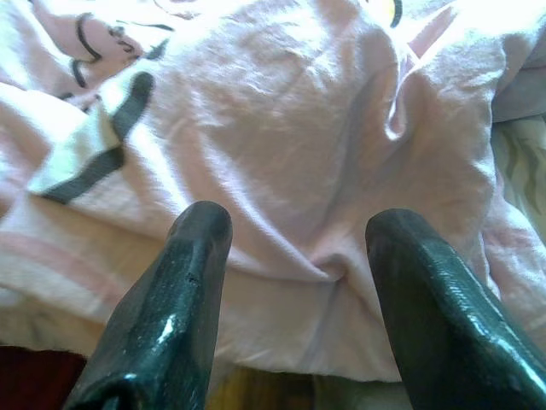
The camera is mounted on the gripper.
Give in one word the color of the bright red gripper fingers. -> Black
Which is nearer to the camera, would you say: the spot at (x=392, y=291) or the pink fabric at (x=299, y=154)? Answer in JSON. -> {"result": "spot at (x=392, y=291)"}
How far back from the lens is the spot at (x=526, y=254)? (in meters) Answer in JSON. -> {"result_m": 0.162}
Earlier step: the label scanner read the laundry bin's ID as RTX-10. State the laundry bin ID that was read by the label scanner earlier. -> The ID was RTX-10.
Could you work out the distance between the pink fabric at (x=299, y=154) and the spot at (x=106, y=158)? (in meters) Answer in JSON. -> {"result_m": 0.085}
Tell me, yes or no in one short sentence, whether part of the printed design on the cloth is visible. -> Yes, part of a printed design is visible on the cloth.
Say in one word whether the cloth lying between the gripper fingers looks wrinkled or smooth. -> Wrinkled
